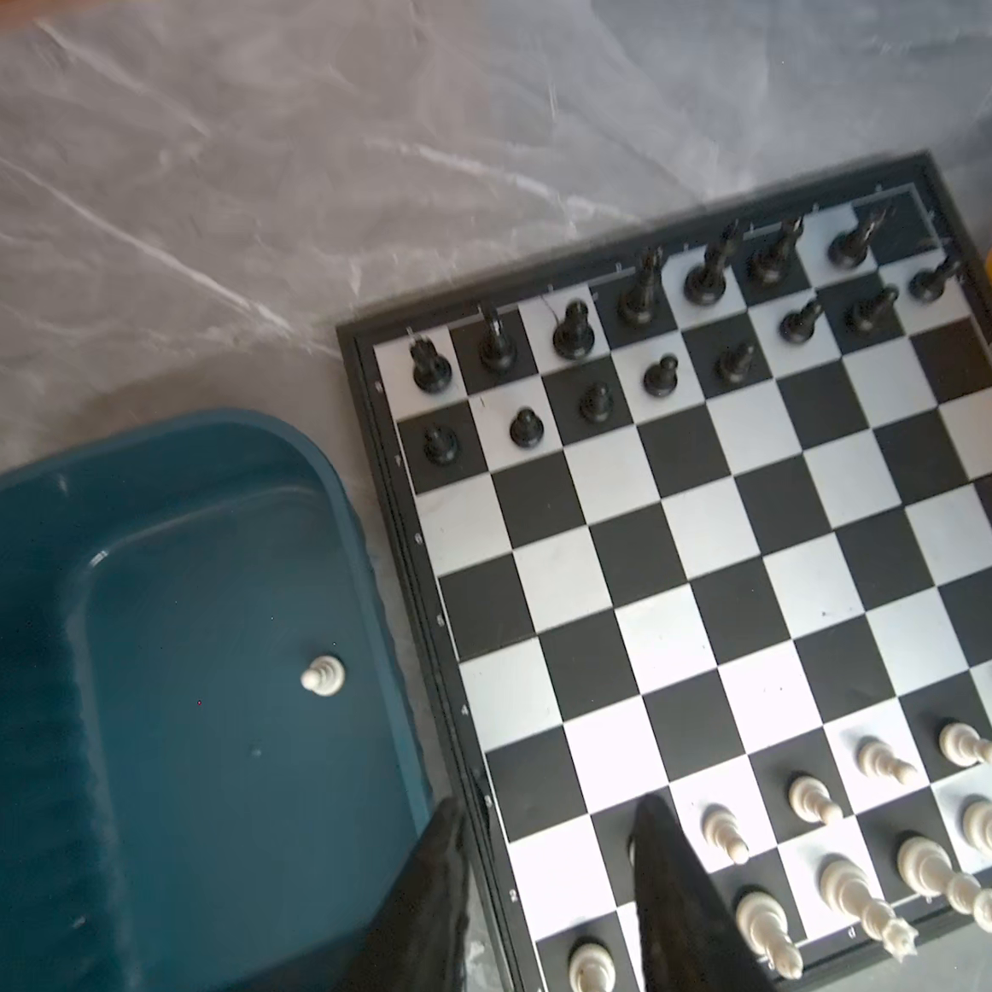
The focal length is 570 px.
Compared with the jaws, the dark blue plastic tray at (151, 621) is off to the left.
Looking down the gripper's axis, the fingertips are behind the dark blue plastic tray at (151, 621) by 15.5 cm.
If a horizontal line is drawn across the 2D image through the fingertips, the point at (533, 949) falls below it.
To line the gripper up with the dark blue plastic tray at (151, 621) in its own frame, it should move 18.2 cm left and 7.7 cm down.
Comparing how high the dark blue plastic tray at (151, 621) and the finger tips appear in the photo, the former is higher.
